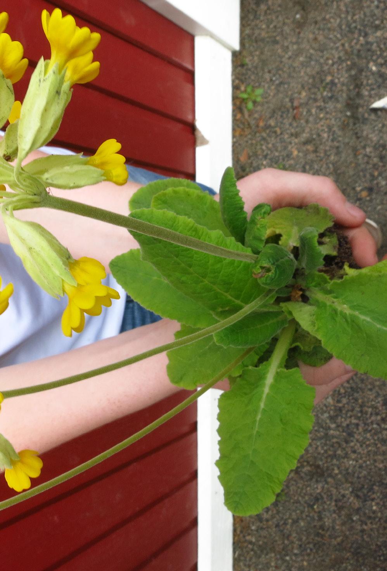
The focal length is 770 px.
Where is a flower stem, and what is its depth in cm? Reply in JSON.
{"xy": [143, 228], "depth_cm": 34.6}
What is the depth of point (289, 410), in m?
0.491
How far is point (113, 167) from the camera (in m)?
0.366
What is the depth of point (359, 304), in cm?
46.9
